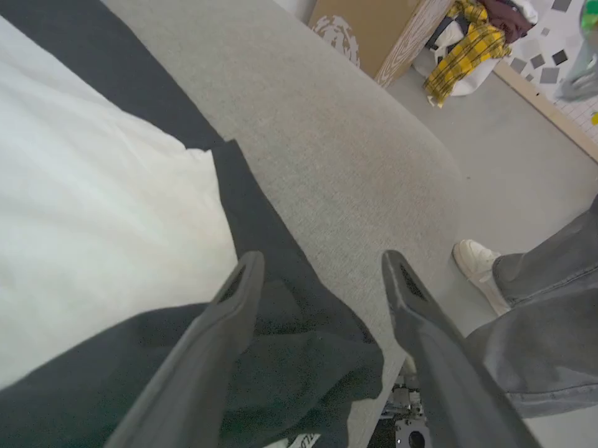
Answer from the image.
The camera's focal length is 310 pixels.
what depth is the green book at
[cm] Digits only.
Green book not found
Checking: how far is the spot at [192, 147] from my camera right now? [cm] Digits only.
20.8
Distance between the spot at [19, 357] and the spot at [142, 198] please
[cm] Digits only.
8.8
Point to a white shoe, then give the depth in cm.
[477, 261], 84.8 cm
